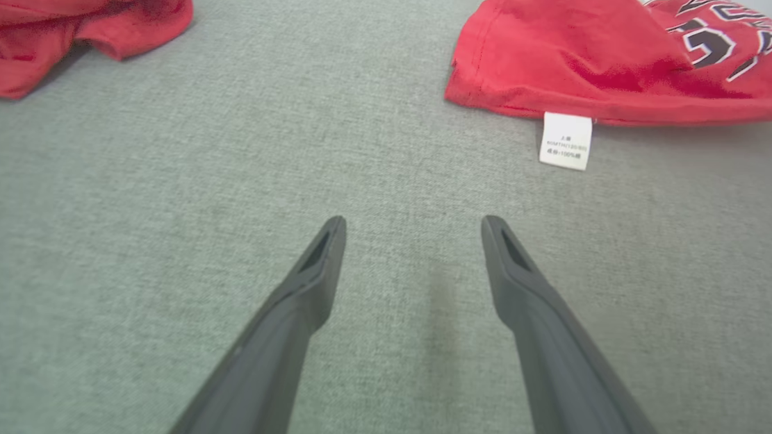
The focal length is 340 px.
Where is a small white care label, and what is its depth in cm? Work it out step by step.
Pixel: (565, 147)
Edge pixels: (542, 138), (590, 144)
Size in pixels = sqrt((590 - 542)**2 + (144 - 138)**2) = 48 px
Real size ~ 2.9 cm
Depth = focal length * real size / size in pixels = 340 * 2.9 / 48 = 20.5 cm
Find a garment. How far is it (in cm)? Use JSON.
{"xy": [682, 60], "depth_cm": 21.2}
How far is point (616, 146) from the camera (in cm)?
20.3
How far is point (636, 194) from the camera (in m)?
0.18
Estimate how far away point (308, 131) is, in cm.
16.9
